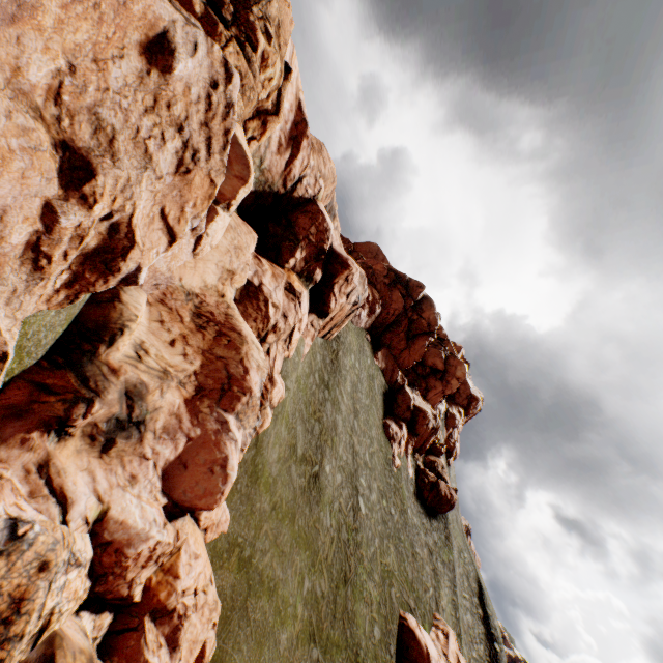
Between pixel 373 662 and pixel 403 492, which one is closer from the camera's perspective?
pixel 373 662

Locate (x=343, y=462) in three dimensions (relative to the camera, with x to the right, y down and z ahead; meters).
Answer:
(1.01, 11.07, 28.00)

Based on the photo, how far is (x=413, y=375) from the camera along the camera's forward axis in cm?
5456

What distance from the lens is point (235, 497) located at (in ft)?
49.8

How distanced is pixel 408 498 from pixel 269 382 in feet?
106

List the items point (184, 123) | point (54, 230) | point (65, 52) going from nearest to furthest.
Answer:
1. point (65, 52)
2. point (54, 230)
3. point (184, 123)

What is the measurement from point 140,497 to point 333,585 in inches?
767

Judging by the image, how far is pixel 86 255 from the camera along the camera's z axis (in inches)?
255

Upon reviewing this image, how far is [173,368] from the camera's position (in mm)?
10055

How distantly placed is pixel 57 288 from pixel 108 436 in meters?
3.84

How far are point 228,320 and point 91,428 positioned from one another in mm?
5768

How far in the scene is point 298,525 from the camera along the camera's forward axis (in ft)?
66.1

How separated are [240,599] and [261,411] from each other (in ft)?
26.2

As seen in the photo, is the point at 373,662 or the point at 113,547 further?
the point at 373,662

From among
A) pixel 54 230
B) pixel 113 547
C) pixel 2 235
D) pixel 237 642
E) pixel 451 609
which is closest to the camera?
pixel 2 235

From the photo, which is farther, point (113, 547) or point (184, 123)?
point (113, 547)

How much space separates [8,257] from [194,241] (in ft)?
22.8

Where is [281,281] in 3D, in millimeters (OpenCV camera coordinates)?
(-2903, -2903, 19156)

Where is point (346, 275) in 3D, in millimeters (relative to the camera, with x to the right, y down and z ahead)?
(1093, -4109, 24125)

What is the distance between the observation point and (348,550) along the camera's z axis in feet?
82.6

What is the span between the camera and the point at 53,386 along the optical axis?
702cm

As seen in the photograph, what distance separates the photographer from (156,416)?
9.34 m

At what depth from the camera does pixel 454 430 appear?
66500mm
